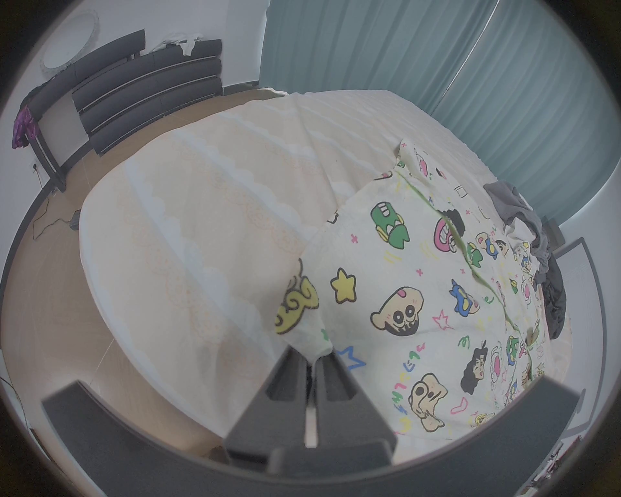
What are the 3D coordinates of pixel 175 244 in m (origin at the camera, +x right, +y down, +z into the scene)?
(-0.095, -0.003, 0.099)

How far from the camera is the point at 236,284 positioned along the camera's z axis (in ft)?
0.32

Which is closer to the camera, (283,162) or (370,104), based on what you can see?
(283,162)

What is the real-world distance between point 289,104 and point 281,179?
224 millimetres

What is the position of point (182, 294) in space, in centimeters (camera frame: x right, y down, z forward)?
(-8.0, 2.9, 8.8)

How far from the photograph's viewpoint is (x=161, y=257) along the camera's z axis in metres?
0.09

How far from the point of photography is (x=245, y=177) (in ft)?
0.46

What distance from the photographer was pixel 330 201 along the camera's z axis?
5.83 inches

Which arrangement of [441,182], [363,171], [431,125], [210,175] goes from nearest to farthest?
[210,175] → [363,171] → [441,182] → [431,125]

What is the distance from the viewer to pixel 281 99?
26.1 cm

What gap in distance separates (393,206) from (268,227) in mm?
120

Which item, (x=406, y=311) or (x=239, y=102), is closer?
(x=406, y=311)

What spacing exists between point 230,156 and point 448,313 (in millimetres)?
256

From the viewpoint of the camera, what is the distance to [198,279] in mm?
94

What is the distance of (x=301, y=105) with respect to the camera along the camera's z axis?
26.5 cm

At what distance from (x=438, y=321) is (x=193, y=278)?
18.4cm

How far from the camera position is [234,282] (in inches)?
3.89

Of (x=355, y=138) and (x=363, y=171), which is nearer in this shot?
(x=363, y=171)

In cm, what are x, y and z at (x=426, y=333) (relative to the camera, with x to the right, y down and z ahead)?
(8.8, 6.4, 10.3)

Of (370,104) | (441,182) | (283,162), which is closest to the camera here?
(283,162)

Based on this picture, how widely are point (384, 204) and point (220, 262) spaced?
148 millimetres

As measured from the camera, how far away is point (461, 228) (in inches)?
6.52

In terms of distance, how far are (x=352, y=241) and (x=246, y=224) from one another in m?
0.08
